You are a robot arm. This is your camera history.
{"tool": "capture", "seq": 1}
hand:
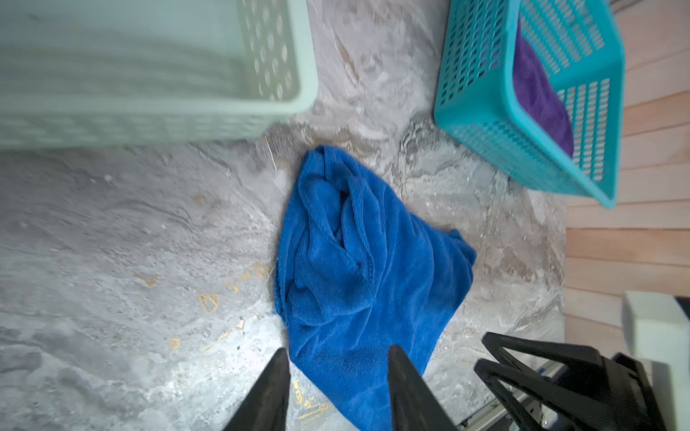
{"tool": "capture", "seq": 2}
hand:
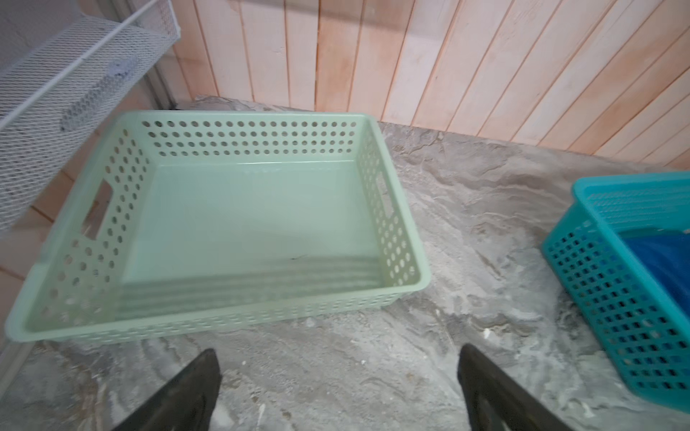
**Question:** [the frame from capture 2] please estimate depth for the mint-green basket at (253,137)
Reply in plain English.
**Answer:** Measured from the camera, the mint-green basket at (253,137) is 13.9 inches away.

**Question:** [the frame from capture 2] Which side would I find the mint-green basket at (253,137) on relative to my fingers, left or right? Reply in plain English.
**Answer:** Relative to the end effector, the mint-green basket at (253,137) falls on the left.

